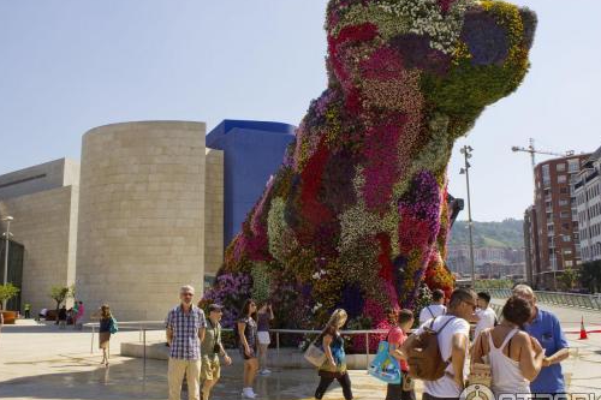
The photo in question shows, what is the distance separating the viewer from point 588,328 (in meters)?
23.3

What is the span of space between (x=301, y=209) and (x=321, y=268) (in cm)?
128

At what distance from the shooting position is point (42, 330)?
2961 cm

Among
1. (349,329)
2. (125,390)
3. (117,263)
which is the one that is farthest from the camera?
(117,263)

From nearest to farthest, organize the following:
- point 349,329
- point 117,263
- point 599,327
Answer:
1. point 349,329
2. point 599,327
3. point 117,263

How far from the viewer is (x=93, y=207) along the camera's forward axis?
3630 cm

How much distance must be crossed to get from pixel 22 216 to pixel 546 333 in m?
57.0

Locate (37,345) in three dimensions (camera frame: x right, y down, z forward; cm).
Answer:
(-902, 500, 1978)

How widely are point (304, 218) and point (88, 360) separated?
23.0 ft

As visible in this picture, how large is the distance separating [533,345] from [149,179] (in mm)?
33249

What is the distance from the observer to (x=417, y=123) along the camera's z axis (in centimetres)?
1146

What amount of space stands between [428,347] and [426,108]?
796 cm

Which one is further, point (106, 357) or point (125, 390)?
point (106, 357)

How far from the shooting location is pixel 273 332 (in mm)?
12770

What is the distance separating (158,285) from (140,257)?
199 cm

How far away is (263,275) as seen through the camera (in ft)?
44.4

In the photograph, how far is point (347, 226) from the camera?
11.7 meters

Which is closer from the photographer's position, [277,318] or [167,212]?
[277,318]

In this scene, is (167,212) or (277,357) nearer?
(277,357)

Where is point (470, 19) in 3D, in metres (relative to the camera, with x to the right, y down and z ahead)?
(3.12, -3.31, 10.80)

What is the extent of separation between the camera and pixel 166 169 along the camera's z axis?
117 ft

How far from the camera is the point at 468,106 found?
1152 cm

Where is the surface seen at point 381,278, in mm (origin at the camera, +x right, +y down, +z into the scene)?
(1579, 1524, 11480)
